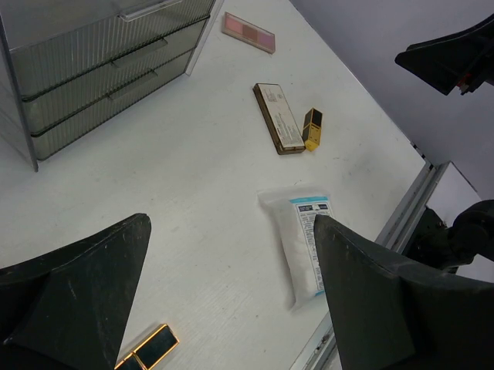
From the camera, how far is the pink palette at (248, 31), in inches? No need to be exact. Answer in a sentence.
In this image, the depth of the pink palette at (248, 31) is roughly 22 in.

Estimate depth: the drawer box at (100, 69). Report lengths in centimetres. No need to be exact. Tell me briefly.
The depth of the drawer box at (100, 69) is 27 cm.

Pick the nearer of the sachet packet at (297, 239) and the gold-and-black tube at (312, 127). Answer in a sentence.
Of the sachet packet at (297, 239) and the gold-and-black tube at (312, 127), the lower depth value goes to the sachet packet.

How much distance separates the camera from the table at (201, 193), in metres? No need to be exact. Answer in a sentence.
The estimated depth of the table at (201, 193) from the camera is 0.39 m.

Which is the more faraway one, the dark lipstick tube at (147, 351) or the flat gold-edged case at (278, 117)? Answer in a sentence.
In this photo, of the dark lipstick tube at (147, 351) and the flat gold-edged case at (278, 117), the more distant one is the flat gold-edged case.

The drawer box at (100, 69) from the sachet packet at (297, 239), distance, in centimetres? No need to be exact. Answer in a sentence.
The actual distance between the drawer box at (100, 69) and the sachet packet at (297, 239) is close to 28 cm.

